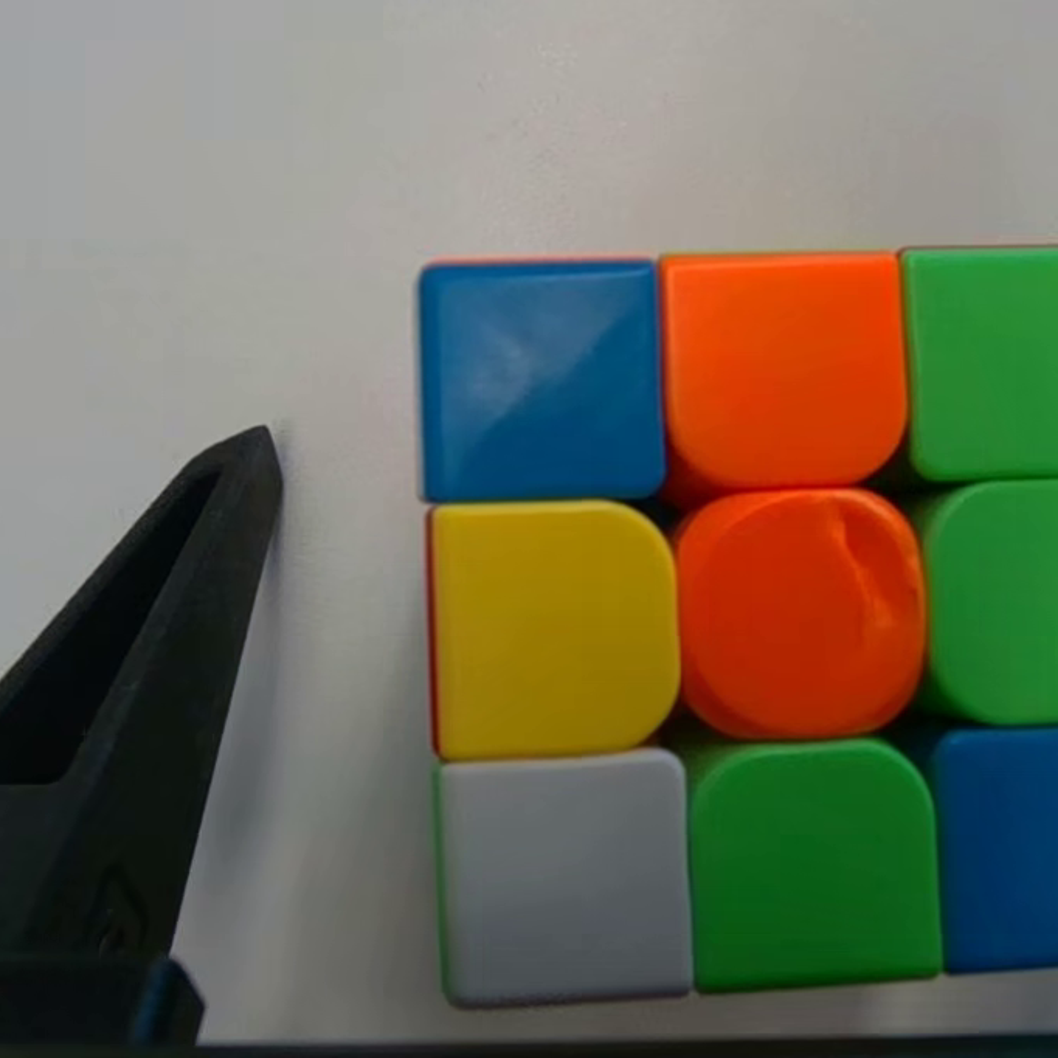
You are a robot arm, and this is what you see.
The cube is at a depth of three inches.
